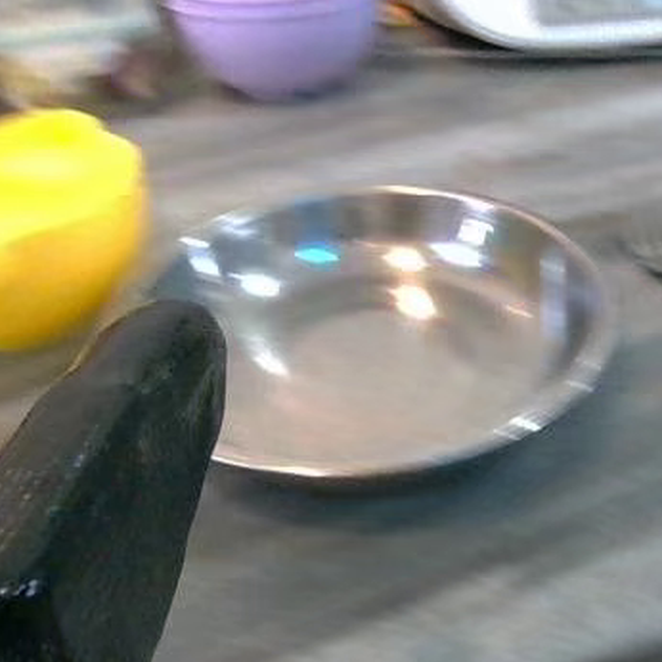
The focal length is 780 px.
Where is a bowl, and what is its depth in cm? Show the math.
Location: (274, 16)
Opposite edges: (181, 32), (375, 6)
Size in pixels = sqrt((375 - 181)**2 + (32 - 6)**2) = 196 px
Physical size ~ 12.0 cm
Distance = focal length * physical size / size in pixels = 780 * 12.0 / 196 = 47.8 cm
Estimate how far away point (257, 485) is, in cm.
23.4
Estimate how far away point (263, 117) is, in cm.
48.2
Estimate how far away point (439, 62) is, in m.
0.557
